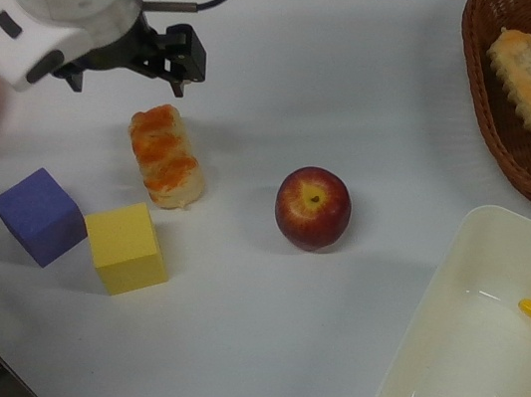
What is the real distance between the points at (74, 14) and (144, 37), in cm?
11.0
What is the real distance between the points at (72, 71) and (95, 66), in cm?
7.3
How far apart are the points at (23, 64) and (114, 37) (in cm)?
6.8
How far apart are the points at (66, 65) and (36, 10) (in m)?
0.163
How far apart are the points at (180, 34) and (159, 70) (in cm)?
4.6
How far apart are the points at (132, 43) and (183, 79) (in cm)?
10.7
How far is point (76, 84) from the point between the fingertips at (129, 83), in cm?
4.8
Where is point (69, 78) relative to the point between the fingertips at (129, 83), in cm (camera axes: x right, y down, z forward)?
-4.4, 0.3, -3.5
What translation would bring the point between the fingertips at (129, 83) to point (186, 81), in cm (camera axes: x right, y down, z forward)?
5.9, 0.3, -2.3
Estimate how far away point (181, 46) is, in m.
0.731
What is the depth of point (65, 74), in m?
0.781
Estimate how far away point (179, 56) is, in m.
0.733
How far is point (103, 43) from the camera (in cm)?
65.0
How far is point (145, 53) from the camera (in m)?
0.735
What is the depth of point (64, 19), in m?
0.608
